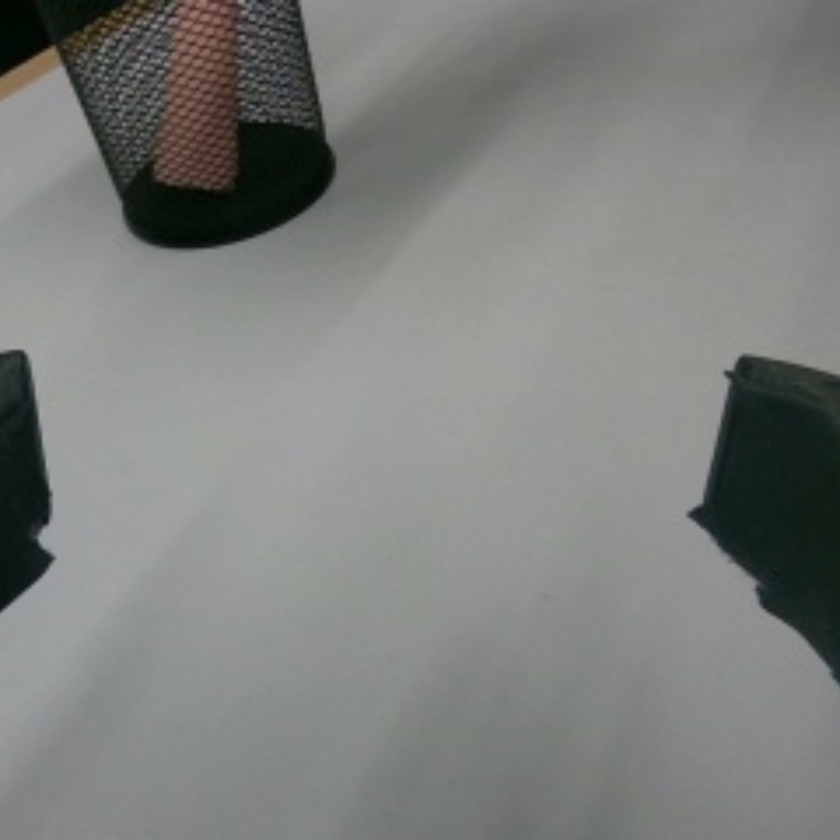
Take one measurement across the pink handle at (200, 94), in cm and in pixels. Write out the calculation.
Actual span: about 2.2 cm
Edges: (169, 92), (236, 97)
Span in pixels = sqrt((236 - 169)^2 + (97 - 92)^2) = 67 px
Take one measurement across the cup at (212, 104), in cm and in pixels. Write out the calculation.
Actual span: about 7.6 cm
Edges: (93, 132), (311, 82)
Span in pixels = sqrt((311 - 93)^2 + (132 - 82)^2) = 224 px
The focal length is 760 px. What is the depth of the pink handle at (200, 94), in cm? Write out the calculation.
Depth = focal length * actual span / span in pixels = 760 * 2.2 / 67 = 25.0 cm
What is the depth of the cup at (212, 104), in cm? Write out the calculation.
Depth = focal length * actual span / span in pixels = 760 * 7.6 / 224 = 25.8 cm
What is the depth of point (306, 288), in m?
0.24
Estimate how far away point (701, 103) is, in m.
0.27
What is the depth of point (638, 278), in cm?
21.1
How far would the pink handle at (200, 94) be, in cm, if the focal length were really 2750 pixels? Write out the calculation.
Depth = focal length * actual span / span in pixels = 2750 * 2.2 / 67 = 90.3 cm
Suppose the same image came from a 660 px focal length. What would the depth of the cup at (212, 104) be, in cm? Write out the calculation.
Depth = focal length * actual span / span in pixels = 660 * 7.6 / 224 = 22.4 cm
